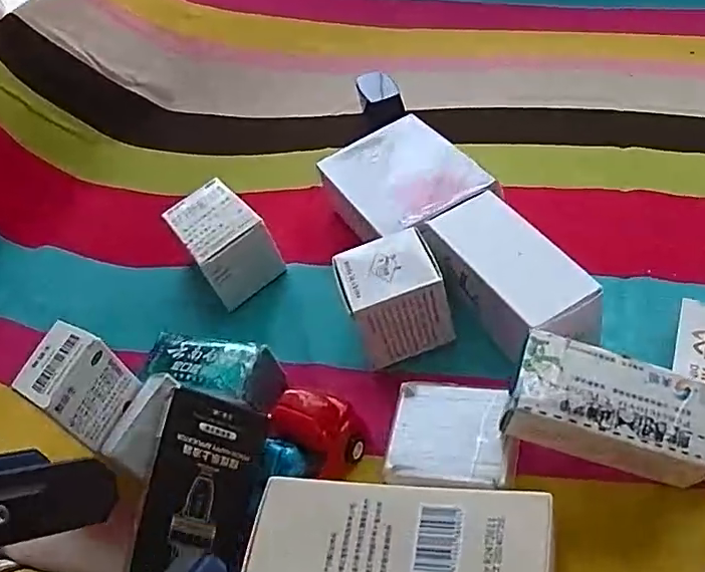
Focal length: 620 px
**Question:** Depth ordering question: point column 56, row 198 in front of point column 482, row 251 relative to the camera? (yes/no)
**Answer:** no

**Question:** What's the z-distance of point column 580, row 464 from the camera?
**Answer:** About 22.4 centimeters.

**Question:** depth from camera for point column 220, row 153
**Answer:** It's roughly 45.7 centimeters from the lens.

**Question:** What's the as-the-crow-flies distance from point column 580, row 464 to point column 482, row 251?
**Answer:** Approximately 9.7 centimeters.

